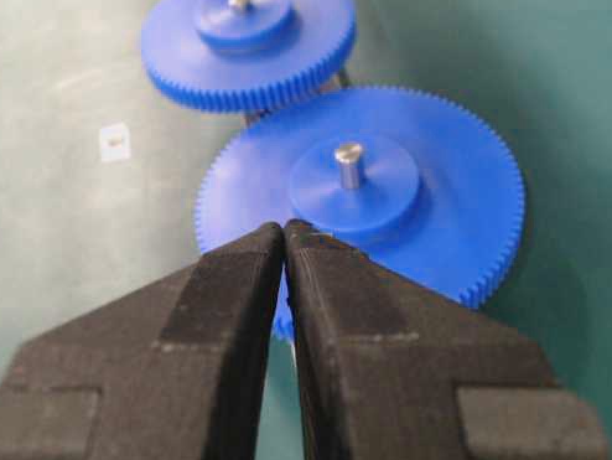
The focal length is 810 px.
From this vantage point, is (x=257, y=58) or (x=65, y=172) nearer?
(x=257, y=58)

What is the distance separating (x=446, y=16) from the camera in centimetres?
51.2

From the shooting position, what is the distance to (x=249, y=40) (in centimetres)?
40.5

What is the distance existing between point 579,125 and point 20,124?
336 mm

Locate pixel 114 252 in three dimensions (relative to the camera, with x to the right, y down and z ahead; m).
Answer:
(-0.103, 0.012, 0.431)

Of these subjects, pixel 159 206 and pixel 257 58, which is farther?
pixel 159 206

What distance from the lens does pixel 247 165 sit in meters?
0.39

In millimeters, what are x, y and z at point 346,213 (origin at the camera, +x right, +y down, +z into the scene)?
(17, -7, 346)

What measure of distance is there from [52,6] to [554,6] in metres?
0.35

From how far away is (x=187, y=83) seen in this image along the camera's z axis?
0.40m

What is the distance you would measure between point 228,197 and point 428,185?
0.301ft

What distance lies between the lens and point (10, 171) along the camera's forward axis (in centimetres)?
48.1

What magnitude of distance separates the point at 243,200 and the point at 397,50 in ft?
0.59

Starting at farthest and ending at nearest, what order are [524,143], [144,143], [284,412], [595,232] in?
[144,143], [524,143], [595,232], [284,412]

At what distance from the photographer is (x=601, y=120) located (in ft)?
1.44

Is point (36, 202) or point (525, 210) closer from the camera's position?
point (525, 210)

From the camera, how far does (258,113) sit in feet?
1.42

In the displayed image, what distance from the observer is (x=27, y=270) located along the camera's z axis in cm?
43.1

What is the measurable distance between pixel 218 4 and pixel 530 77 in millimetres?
184

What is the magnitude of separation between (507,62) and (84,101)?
26.3 centimetres

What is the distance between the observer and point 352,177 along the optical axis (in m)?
0.35

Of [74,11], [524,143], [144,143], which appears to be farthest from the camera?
[74,11]

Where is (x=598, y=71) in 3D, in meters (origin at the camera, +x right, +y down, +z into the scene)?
(0.168, -0.091, 0.463)
